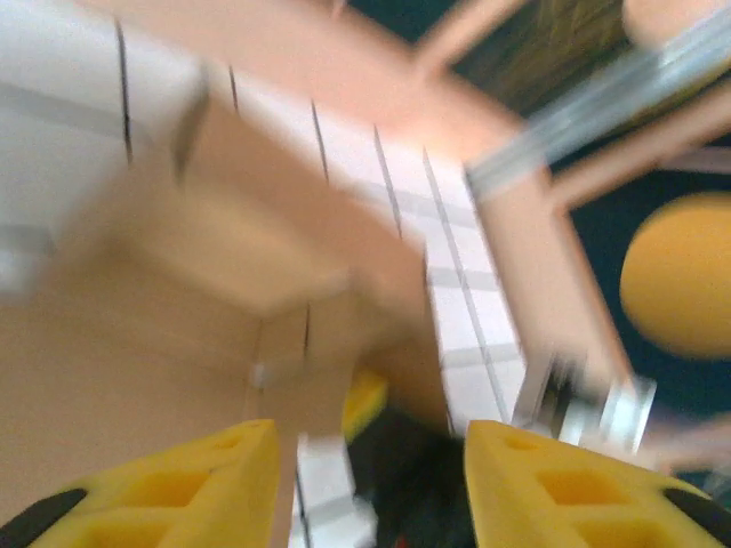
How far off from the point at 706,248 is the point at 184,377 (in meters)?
0.574

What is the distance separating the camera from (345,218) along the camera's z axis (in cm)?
22.0

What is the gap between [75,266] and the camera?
10.90 inches

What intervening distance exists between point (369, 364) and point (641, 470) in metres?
0.204

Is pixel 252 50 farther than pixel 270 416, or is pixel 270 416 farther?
pixel 252 50

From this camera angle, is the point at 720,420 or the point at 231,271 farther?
the point at 720,420

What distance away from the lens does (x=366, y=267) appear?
0.222 m

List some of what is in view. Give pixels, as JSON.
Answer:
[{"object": "box", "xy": [263, 251]}]

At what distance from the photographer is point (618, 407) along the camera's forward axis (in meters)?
0.192

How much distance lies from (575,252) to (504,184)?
154mm

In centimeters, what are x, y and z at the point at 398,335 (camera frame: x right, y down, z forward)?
(2.0, 3.4, 26.1)

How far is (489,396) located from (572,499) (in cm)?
48.1

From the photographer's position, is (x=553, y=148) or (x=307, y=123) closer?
(x=307, y=123)

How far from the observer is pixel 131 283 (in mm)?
296

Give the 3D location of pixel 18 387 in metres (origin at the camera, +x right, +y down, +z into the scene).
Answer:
(-0.182, 0.059, 0.236)

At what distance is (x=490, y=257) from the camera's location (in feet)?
2.168

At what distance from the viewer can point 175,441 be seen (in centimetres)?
27.8

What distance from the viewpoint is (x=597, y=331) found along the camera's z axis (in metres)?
0.591
